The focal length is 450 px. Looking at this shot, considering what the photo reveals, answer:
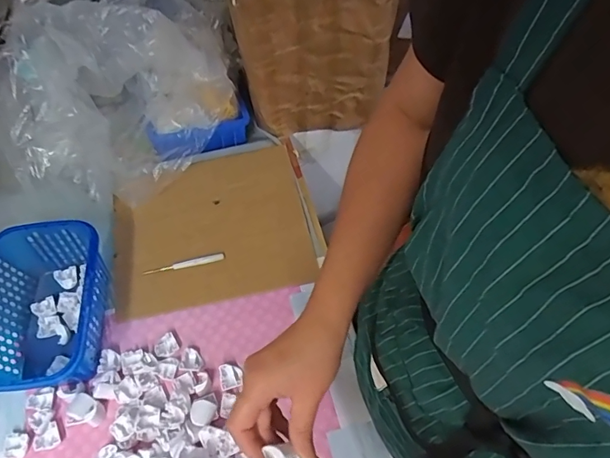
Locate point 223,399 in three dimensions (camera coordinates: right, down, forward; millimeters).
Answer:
(-109, 227, 593)

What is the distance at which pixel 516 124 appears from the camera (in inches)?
8.80

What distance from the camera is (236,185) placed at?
762 millimetres

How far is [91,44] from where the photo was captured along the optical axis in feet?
2.21

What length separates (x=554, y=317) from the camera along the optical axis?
0.726ft

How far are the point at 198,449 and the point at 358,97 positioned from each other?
2.051 ft

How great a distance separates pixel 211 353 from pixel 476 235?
47.1 centimetres

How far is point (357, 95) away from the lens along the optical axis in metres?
0.82

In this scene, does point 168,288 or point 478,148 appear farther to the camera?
point 168,288

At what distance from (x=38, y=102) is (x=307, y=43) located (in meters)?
0.45

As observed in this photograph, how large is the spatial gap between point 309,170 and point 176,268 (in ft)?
1.30

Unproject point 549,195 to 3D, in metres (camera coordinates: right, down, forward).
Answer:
(0.111, -0.015, 0.216)

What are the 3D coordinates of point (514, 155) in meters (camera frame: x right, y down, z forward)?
(0.101, -0.035, 0.228)

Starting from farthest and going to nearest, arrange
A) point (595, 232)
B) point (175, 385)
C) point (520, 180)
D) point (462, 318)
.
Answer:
point (175, 385) > point (462, 318) > point (520, 180) > point (595, 232)

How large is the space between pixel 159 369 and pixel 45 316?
0.650 ft

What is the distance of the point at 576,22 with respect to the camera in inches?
7.80

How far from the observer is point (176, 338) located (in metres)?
0.64

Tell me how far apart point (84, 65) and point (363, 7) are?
0.44 m

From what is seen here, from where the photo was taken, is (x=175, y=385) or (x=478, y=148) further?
(x=175, y=385)

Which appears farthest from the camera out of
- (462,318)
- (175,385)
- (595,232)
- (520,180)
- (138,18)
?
(138,18)

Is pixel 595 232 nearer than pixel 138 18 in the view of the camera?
Yes

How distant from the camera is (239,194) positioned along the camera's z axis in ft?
2.48

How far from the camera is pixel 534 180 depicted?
221 millimetres
